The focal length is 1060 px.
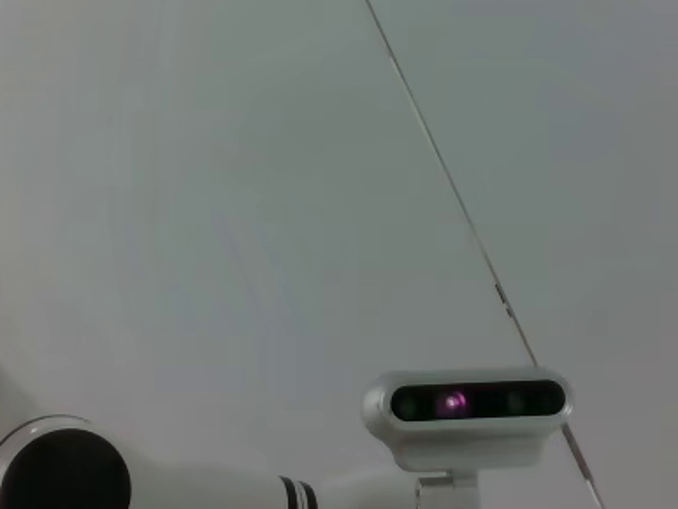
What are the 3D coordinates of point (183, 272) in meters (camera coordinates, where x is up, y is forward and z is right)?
(-0.012, 0.683, -0.100)

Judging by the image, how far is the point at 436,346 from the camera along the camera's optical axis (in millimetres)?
674

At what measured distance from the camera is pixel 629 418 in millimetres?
670

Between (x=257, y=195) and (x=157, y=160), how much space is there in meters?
0.07

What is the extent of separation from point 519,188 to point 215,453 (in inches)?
10.05

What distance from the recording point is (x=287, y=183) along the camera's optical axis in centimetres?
68.4

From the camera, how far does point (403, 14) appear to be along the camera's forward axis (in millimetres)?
689

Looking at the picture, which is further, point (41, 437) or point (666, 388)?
point (666, 388)

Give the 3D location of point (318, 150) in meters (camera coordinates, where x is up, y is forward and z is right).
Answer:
(0.068, 0.684, -0.013)

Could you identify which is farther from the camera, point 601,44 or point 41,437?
point 601,44

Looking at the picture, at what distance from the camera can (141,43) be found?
27.30 inches

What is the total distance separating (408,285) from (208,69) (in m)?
0.19

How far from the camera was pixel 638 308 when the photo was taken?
0.67 m

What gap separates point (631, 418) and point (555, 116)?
19.5 centimetres

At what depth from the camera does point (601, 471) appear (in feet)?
2.20

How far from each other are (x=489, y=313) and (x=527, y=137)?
0.379ft

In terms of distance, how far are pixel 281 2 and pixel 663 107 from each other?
25.5 cm

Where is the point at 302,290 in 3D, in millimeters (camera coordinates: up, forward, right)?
(-23, 679, -23)

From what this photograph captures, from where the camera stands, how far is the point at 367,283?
2.224ft

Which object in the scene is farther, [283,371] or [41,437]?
[283,371]

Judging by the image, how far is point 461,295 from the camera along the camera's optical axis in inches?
26.56
